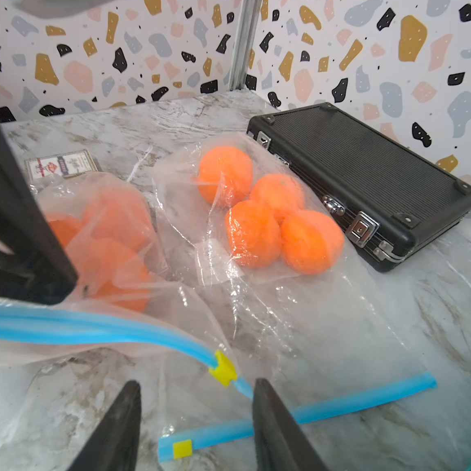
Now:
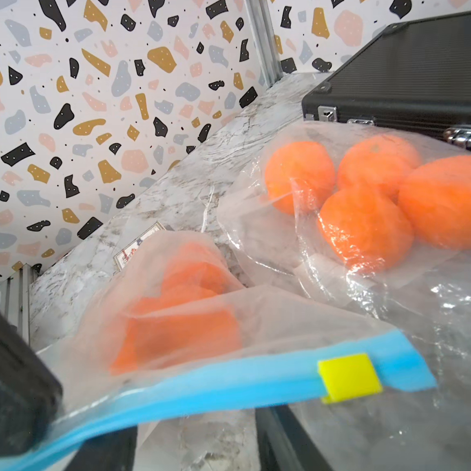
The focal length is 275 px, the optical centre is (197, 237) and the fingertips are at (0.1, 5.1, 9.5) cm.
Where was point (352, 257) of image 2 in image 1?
[239, 248]
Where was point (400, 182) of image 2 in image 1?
[288, 213]
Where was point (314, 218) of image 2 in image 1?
[226, 210]
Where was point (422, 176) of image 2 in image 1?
[301, 216]
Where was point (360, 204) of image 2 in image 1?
[259, 215]
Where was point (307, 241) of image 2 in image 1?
[213, 226]
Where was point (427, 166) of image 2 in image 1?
[307, 211]
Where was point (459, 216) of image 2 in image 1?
[309, 251]
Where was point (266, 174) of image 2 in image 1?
[203, 160]
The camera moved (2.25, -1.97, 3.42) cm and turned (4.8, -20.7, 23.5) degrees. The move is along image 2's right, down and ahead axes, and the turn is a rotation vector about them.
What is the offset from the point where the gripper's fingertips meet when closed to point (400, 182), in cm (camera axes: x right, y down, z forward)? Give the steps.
Match in image 1: (288, 213)
Lens distortion: small, but non-square pixels can throw off triangulation
Estimated depth ~ 21.9 cm
Right of the camera ~ 16.3 cm
Down from the camera ~ -4.1 cm
From the fingertips = (right, down, depth) - fingertips = (16.3, -4.1, 21.9) - (0.1, 5.1, 9.5) = (16.2, -9.2, 12.4) cm
If I closed now, would that point be between the fingertips? no
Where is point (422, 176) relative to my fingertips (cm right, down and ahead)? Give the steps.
Match in image 1: (301, 216)
Lens distortion: small, but non-square pixels can throw off triangulation
Estimated depth ~ 21.2 cm
Right of the camera ~ 17.5 cm
Down from the camera ~ -4.4 cm
From the fingertips = (right, down, depth) - fingertips = (17.5, -4.4, 21.2) - (0.1, 5.1, 9.5) = (17.4, -9.5, 11.7) cm
If I closed now, would that point be between the fingertips? no
